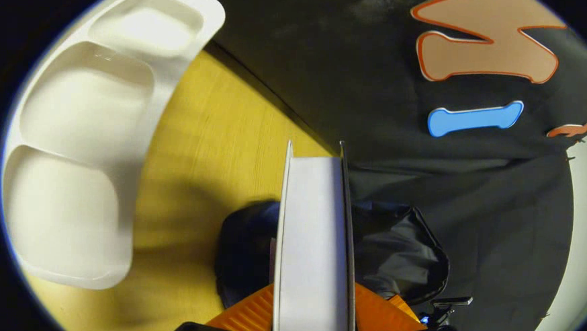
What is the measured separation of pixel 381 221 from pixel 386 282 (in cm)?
10.8

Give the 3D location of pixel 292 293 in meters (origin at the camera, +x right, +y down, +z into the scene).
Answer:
(-0.002, 0.072, 0.090)

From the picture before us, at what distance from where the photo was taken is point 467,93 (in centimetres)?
26.9

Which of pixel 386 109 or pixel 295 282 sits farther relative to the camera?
pixel 386 109

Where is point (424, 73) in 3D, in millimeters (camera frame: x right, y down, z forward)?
(193, -169, 260)

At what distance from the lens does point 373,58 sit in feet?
0.831

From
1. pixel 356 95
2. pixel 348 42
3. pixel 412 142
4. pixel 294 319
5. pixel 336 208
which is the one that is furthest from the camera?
pixel 412 142

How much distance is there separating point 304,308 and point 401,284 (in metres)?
0.256

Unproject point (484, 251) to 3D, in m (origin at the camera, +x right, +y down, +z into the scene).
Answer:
(0.899, 0.441, 0.634)

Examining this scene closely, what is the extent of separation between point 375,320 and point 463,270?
3.497 ft

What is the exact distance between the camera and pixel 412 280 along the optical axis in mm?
240

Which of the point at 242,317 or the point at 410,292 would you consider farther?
the point at 410,292

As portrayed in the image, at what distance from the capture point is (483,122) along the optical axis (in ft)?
1.118

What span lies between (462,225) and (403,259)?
85.8 centimetres

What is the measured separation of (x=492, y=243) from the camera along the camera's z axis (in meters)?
0.625

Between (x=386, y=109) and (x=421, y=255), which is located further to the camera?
(x=386, y=109)

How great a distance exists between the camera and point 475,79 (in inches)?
8.97

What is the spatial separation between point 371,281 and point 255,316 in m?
0.244

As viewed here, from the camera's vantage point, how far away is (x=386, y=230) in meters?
0.264

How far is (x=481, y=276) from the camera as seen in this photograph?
576 millimetres

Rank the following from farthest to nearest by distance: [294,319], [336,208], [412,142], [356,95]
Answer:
[412,142] > [356,95] > [336,208] > [294,319]

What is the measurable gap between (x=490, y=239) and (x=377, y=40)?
1.096 meters

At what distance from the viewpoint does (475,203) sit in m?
0.748
